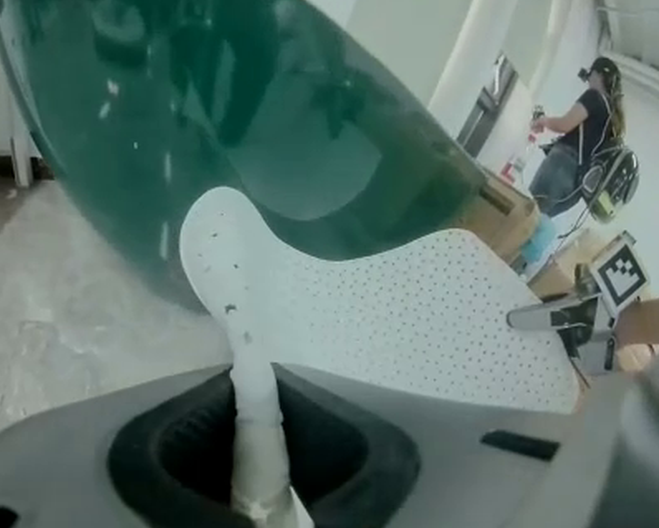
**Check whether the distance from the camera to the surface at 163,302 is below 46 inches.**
yes

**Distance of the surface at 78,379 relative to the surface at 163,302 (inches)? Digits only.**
10.1

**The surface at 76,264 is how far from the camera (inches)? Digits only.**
16.3

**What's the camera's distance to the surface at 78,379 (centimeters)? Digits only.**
28.7

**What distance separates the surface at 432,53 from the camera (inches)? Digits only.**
44.9

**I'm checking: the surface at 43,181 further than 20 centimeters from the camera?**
yes

